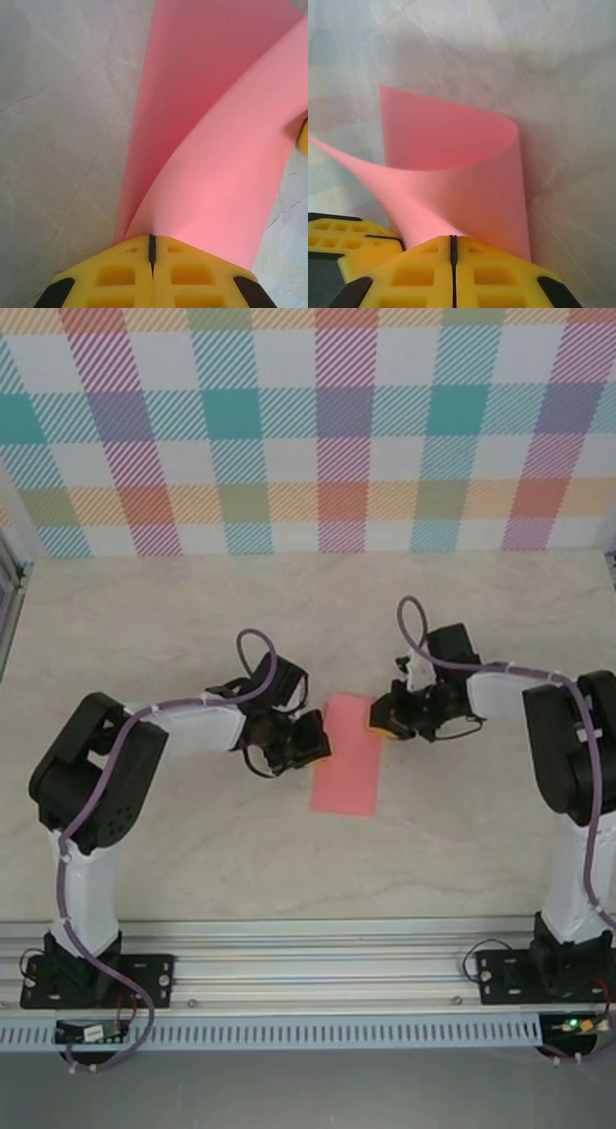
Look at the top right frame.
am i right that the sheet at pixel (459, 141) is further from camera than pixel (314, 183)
no

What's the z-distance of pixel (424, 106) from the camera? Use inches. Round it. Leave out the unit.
4

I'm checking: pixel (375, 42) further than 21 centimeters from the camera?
no

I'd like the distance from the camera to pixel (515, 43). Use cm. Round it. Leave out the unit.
7

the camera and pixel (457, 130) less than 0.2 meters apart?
yes

